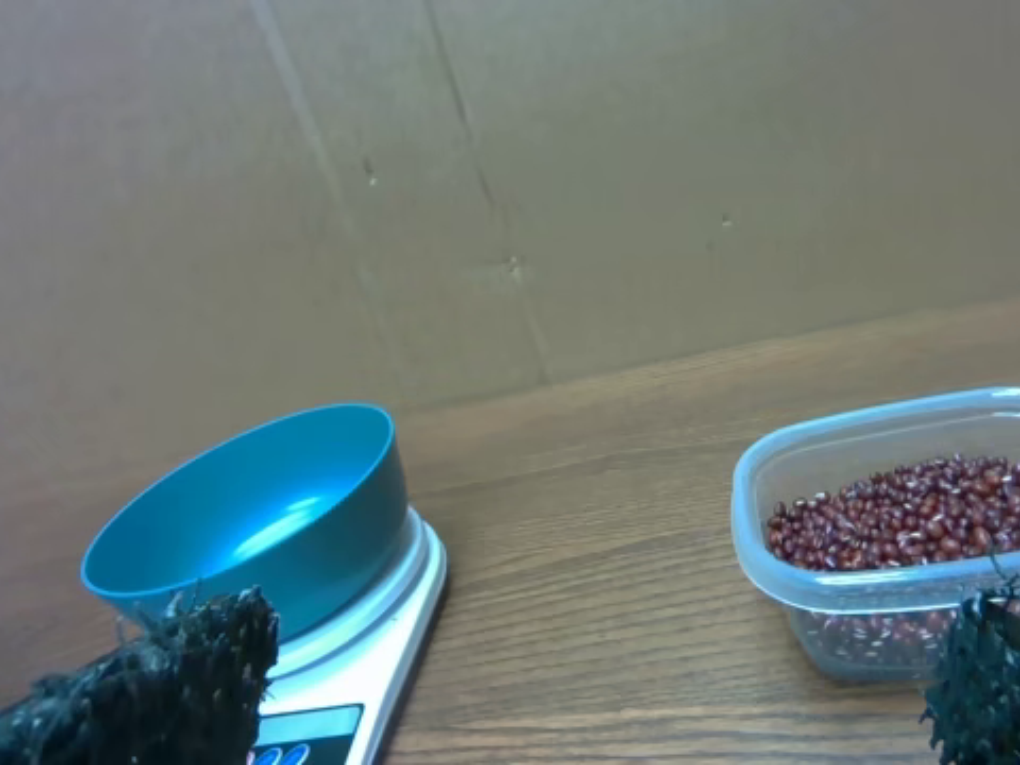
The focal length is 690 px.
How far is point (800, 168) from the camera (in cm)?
55.9
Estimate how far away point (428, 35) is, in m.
0.55
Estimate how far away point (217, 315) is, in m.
0.68
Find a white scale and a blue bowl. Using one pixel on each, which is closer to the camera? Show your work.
White scale: pixel (345, 670), depth ≈ 34.6 cm
Blue bowl: pixel (277, 513), depth ≈ 44.7 cm
Compare the depths: 34.6 < 44.7
Closer to the camera: white scale
